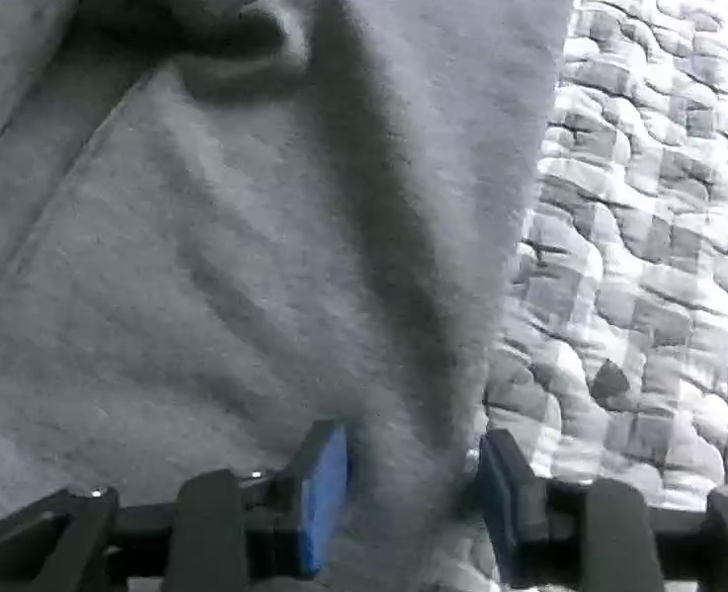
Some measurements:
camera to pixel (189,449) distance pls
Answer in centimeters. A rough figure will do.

The depth is 17 centimeters.

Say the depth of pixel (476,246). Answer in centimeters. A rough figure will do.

Estimated at 19 centimeters.

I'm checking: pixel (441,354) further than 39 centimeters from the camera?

no

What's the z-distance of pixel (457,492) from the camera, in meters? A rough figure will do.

About 0.17 meters from the camera.

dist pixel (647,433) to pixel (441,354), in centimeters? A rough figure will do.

Best guess: 6 centimeters.

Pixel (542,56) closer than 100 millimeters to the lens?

no

